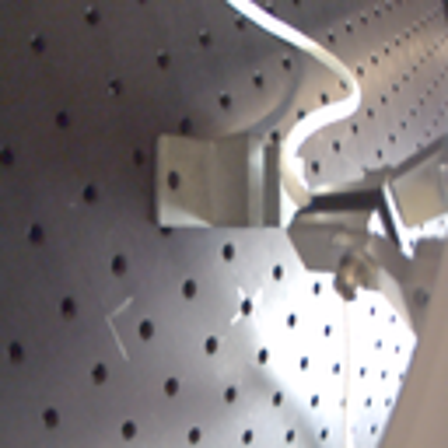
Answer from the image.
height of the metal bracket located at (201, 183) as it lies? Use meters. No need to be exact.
0.03 meters
